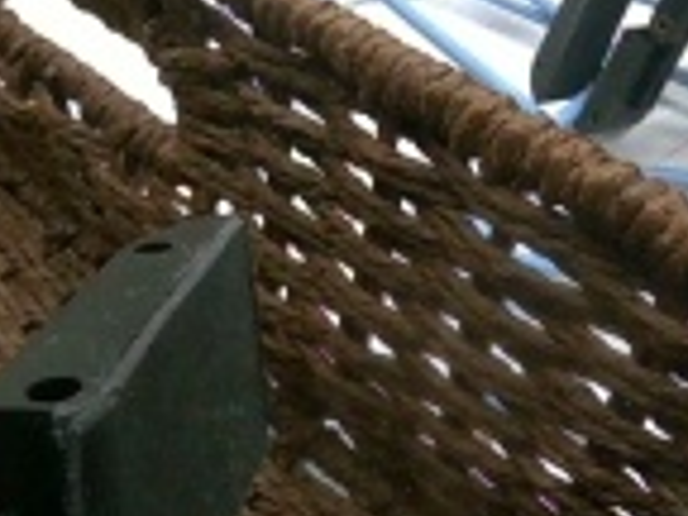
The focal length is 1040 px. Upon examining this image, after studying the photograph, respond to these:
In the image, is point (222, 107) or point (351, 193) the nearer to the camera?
point (351, 193)

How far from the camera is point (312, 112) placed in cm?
18.6

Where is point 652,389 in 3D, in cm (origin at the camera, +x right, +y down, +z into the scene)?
(4.4, 1.9, 14.3)

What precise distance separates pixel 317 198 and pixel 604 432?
0.07 m

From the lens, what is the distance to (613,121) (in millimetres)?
313

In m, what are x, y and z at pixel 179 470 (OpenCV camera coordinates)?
(-0.014, 0.019, 0.092)

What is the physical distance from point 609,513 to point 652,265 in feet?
0.17

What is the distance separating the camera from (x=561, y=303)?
0.497ft

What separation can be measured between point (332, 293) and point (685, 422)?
0.08 metres

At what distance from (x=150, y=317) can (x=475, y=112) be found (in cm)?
7.3

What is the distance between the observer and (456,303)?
17.0 cm

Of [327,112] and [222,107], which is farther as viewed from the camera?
[222,107]

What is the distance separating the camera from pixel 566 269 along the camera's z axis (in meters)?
0.15

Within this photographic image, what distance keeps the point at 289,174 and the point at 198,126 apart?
1.06 inches

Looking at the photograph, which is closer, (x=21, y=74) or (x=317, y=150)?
(x=317, y=150)

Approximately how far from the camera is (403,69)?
0.16 metres

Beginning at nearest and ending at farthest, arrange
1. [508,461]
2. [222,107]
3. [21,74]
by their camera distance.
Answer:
[508,461] → [222,107] → [21,74]

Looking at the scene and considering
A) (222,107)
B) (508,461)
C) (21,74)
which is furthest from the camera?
(21,74)

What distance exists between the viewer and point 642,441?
148 millimetres

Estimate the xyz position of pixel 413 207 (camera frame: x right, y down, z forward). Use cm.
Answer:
(1.2, -0.8, 17.2)

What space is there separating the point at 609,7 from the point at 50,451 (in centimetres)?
27.5

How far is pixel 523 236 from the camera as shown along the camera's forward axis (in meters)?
0.15

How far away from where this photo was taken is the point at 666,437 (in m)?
0.15
